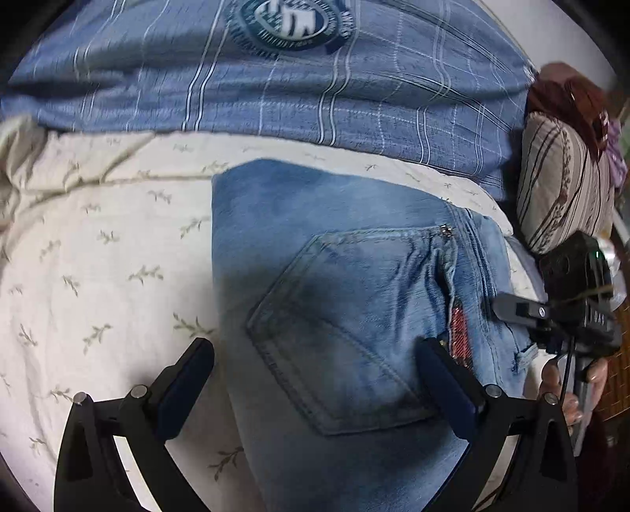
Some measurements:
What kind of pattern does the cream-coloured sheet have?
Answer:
It has small, scattered leafy sprigs printed on it.
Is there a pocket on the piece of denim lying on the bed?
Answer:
Yes, there is.
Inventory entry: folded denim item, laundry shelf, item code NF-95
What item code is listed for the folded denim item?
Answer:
NF-95
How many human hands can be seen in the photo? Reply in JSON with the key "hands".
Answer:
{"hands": 1}
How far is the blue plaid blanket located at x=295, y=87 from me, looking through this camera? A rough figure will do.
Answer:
Approximately 22 centimetres
